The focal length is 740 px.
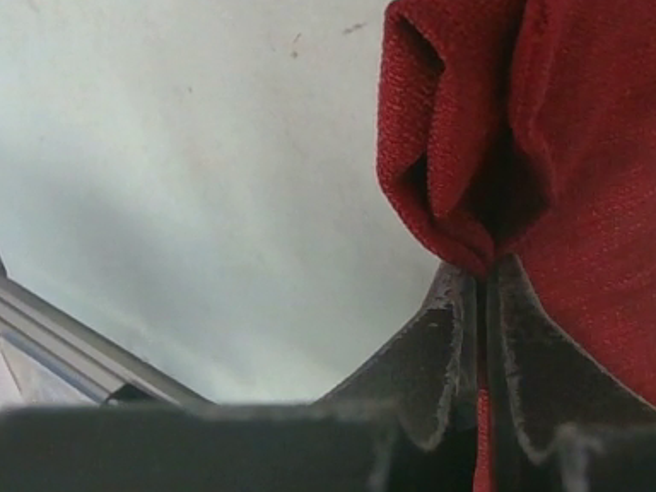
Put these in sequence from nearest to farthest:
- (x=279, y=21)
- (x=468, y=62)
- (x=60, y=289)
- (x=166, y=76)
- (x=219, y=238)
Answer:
(x=468, y=62) → (x=279, y=21) → (x=166, y=76) → (x=219, y=238) → (x=60, y=289)

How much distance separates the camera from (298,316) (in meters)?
0.354

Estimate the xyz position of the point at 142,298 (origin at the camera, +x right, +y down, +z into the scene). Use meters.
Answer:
(-0.103, 0.029, 0.463)

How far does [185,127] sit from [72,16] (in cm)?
7.7

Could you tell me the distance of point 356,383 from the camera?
0.088m

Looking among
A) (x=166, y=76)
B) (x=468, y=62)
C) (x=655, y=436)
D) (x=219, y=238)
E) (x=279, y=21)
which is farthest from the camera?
(x=219, y=238)

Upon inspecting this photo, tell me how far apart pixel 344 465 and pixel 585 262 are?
0.131 m

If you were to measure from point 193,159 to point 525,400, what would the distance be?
28.7 cm

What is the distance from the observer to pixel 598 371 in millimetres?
84

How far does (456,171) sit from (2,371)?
2.294 feet

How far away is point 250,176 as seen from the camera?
0.322 m

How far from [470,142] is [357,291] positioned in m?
0.191

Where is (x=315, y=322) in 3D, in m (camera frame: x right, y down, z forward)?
(-0.004, 0.034, 0.347)

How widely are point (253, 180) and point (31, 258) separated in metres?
0.289

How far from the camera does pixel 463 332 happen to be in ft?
0.331

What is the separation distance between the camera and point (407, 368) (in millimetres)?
89

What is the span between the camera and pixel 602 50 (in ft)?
0.436

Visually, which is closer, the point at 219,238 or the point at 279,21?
the point at 279,21

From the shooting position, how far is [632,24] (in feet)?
0.440

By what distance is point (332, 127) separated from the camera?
27.0 centimetres

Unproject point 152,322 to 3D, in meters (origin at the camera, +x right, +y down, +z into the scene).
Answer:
(-0.099, 0.044, 0.471)

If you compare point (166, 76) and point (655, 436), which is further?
point (166, 76)
